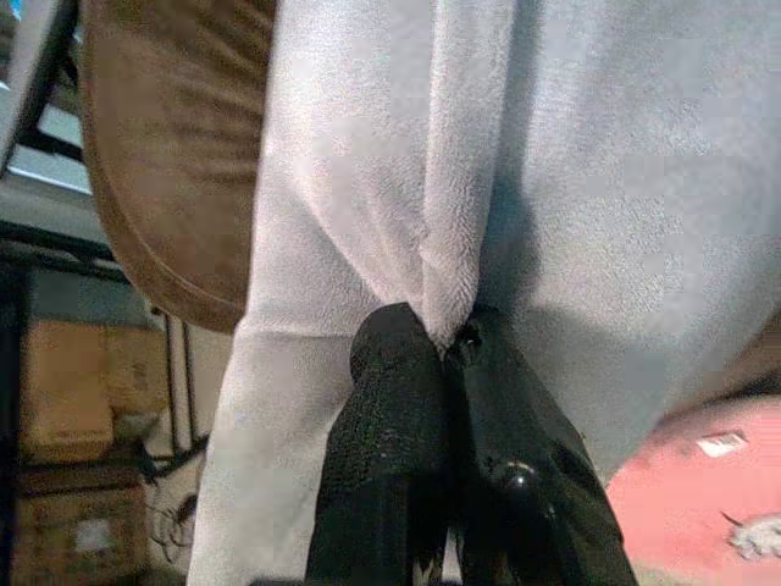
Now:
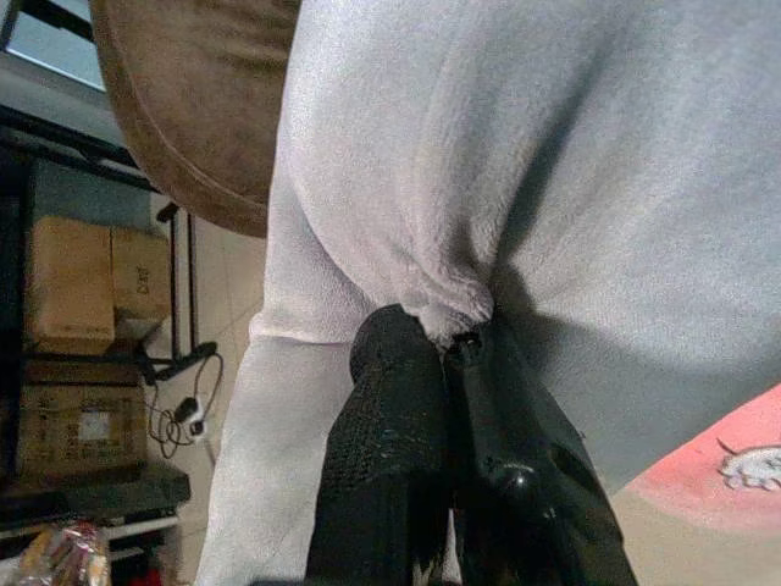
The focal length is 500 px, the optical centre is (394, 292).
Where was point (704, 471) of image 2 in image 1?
[715, 543]
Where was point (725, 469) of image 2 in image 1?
[734, 539]
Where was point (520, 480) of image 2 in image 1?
on the gripper
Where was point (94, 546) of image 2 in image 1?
out of view
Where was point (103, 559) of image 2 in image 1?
out of view
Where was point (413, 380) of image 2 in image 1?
on the gripper
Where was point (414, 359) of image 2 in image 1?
on the gripper
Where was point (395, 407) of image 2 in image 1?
on the gripper
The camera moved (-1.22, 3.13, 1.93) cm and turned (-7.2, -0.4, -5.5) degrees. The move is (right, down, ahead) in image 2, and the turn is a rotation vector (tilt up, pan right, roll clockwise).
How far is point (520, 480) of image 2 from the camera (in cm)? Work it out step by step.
Match in image 1: it moves with the camera, so can't triangulate
Estimated depth ≈ 5.7 cm
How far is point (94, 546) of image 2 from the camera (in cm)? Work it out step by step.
Match in image 1: out of view, so can't triangulate
Estimated depth ≈ 142.1 cm
